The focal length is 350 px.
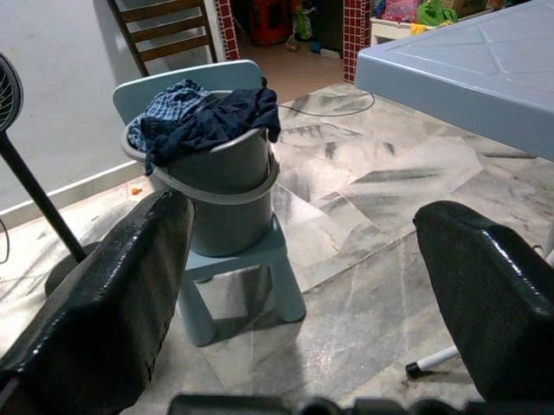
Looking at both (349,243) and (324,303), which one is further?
(349,243)

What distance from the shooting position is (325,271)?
1.137 metres

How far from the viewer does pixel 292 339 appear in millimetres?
961

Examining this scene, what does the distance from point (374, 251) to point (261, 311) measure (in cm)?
42.9

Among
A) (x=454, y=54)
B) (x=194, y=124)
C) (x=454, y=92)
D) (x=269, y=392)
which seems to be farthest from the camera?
(x=269, y=392)

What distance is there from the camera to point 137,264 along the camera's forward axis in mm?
65

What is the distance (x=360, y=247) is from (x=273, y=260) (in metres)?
0.444

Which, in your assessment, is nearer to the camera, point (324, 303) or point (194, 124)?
point (194, 124)

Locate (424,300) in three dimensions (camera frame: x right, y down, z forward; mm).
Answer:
(423, 281, 1006)

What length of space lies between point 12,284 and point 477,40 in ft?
5.107

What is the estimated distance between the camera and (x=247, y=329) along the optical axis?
39.44 inches

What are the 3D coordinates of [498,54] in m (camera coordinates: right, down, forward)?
(0.250, -0.170, 0.395)

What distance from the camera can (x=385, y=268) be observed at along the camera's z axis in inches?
43.81

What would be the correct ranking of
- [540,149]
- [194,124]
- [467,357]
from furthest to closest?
[194,124]
[540,149]
[467,357]

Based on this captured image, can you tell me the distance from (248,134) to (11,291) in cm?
114.9

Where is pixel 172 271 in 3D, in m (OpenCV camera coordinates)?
(-0.025, 0.016, 0.083)

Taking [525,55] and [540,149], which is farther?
[525,55]

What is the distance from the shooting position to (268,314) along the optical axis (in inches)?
40.70

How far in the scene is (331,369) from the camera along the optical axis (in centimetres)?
88.2

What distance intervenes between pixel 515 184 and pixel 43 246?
1899mm

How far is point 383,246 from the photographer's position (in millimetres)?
1186

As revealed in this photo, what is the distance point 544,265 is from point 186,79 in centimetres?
91.0

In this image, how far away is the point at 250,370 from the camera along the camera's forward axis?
0.907 metres
